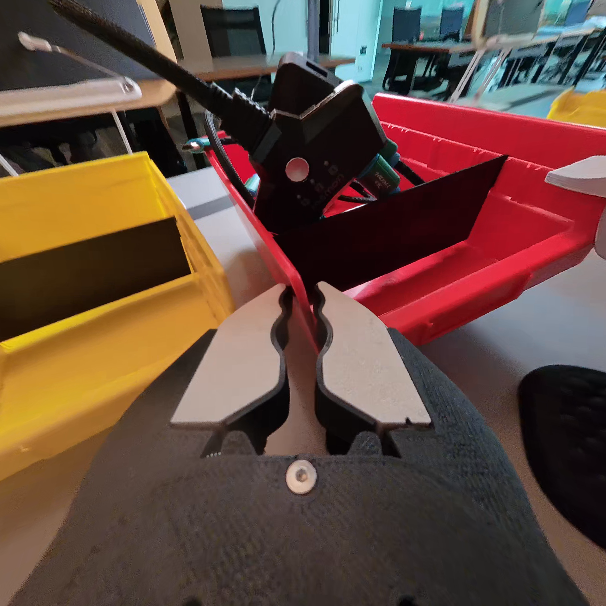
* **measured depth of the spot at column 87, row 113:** 31.2 centimetres.
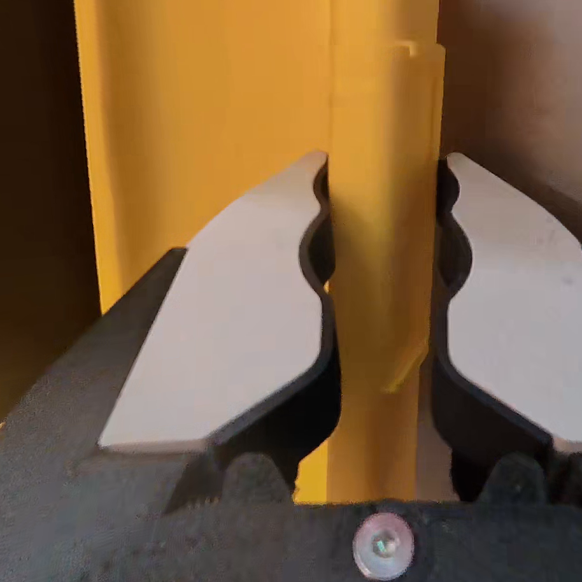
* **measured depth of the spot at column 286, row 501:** 6.2 centimetres.
